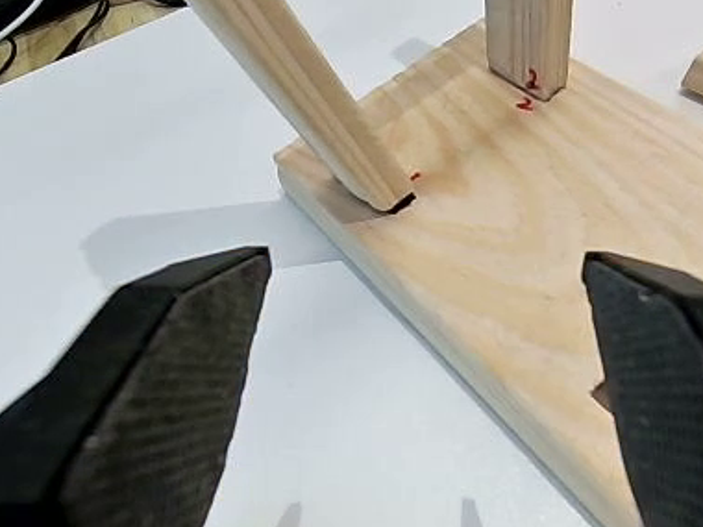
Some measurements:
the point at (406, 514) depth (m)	0.18
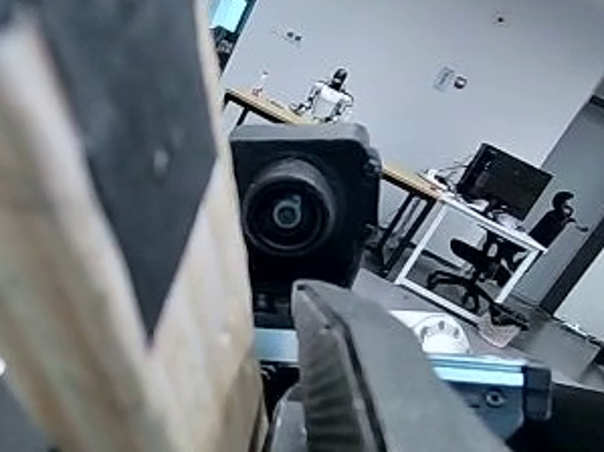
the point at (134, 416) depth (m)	0.06
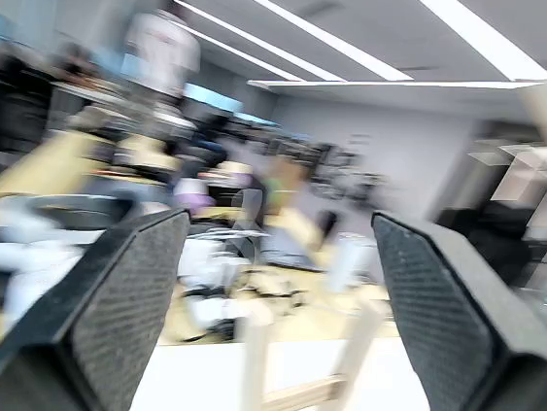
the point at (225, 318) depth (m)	0.58
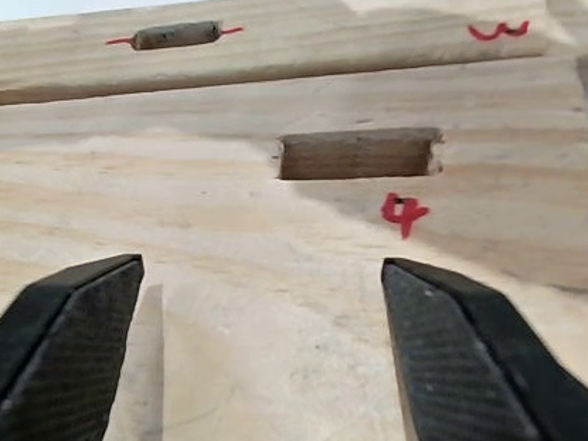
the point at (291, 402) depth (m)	0.09
